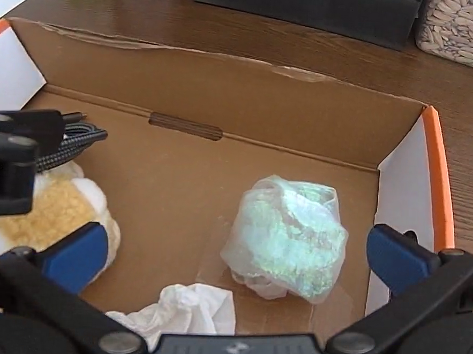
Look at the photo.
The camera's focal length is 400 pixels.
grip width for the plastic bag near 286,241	2.3 inches
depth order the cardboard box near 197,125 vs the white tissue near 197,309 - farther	the cardboard box
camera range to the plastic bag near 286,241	7.1 inches
